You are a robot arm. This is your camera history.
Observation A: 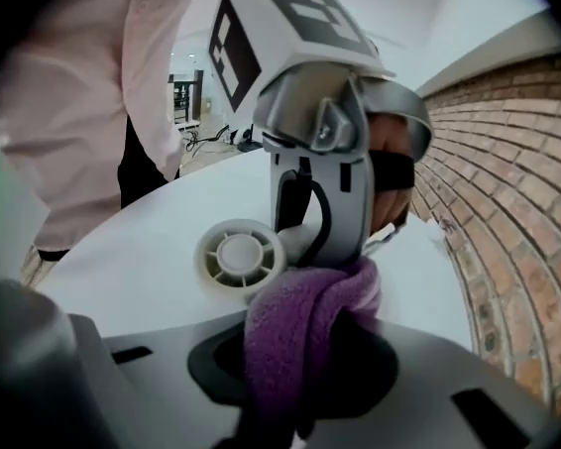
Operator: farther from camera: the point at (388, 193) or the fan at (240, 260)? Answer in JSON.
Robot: {"estimate": "fan at (240, 260)"}
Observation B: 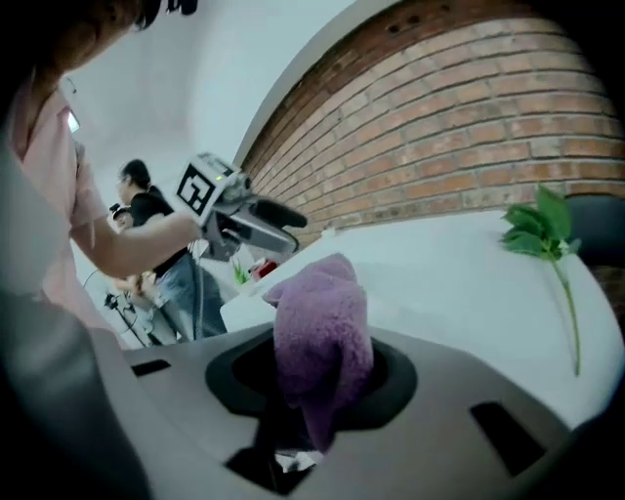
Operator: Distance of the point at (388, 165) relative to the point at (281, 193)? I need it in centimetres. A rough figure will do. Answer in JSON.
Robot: {"estimate_cm": 66}
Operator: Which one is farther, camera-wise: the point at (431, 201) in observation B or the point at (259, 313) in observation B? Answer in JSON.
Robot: {"estimate": "point at (431, 201) in observation B"}
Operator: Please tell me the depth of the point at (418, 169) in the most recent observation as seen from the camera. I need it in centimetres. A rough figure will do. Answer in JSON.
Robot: {"estimate_cm": 37}
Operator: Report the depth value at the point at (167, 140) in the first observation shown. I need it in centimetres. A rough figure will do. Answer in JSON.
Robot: {"estimate_cm": 24}
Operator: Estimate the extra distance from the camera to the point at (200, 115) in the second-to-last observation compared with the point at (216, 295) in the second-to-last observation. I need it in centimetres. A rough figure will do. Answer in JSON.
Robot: {"estimate_cm": 324}
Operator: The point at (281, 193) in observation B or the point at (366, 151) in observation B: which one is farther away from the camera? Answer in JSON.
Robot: {"estimate": "point at (281, 193) in observation B"}
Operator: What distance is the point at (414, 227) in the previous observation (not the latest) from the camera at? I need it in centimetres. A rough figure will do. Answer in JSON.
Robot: {"estimate_cm": 29}
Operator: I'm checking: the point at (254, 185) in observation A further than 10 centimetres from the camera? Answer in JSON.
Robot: {"estimate": true}
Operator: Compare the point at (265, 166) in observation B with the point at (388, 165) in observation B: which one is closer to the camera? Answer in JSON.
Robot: {"estimate": "point at (388, 165) in observation B"}
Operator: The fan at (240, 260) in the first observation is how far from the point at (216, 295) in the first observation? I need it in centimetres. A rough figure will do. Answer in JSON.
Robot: {"estimate_cm": 3}
